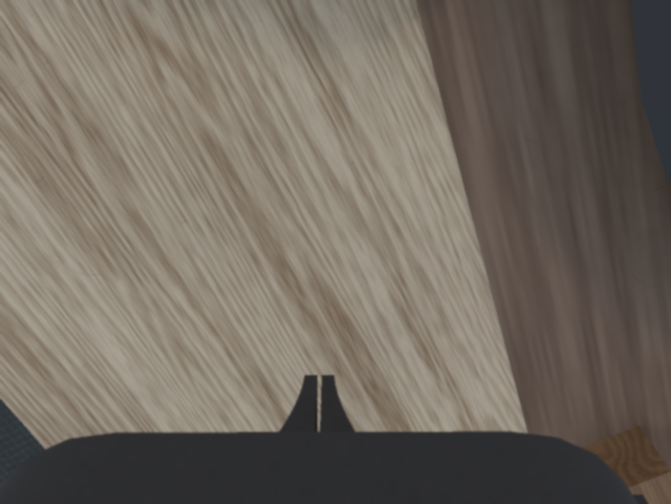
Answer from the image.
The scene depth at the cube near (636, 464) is 9 in.
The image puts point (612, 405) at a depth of 10 in.
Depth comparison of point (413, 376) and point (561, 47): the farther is point (413, 376).
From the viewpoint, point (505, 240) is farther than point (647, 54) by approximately 2 in.
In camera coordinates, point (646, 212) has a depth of 8 in.
